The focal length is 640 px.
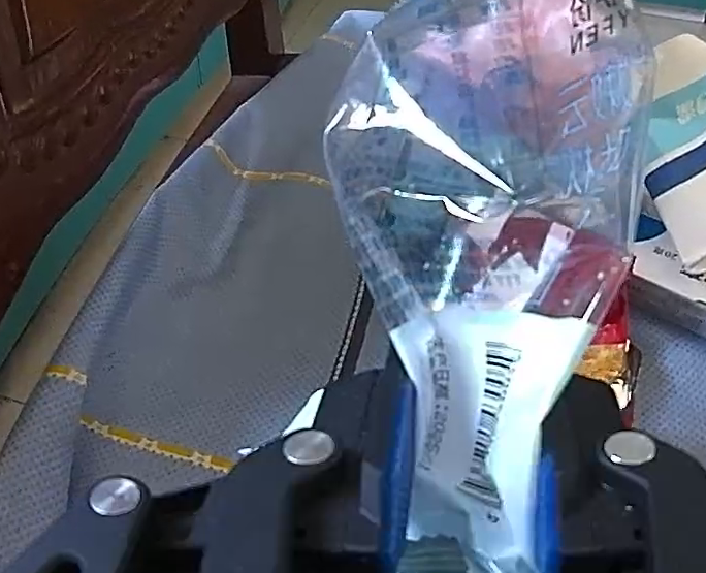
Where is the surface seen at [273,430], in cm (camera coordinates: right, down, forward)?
(-2.8, 4.9, 21.1)

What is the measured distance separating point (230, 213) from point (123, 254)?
0.218ft

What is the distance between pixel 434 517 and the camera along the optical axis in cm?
9.3

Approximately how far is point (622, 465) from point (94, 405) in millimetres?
193

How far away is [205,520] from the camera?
0.072 m

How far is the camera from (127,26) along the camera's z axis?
233 mm

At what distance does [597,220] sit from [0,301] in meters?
0.164

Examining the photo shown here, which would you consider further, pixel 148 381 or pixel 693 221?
pixel 148 381

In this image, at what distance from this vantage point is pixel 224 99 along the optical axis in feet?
1.252

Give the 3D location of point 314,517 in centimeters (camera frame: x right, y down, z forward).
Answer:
(-0.6, 2.9, 7.5)

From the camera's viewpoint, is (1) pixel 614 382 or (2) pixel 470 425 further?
(1) pixel 614 382

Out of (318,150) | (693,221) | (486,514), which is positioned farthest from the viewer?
(318,150)

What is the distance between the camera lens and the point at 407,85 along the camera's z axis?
97mm

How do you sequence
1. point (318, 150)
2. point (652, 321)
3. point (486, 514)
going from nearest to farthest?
point (486, 514) < point (652, 321) < point (318, 150)

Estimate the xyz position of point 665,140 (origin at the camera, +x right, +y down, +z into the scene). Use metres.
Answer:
(0.115, -0.052, 0.210)

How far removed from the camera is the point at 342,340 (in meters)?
0.237

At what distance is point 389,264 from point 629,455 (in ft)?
0.149

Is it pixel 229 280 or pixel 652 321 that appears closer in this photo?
pixel 652 321

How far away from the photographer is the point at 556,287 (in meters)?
0.090

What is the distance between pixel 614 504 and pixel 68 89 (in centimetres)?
20.7

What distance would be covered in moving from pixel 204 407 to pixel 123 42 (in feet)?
0.471

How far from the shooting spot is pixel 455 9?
0.094m

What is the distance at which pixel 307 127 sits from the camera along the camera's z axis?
1.120 ft
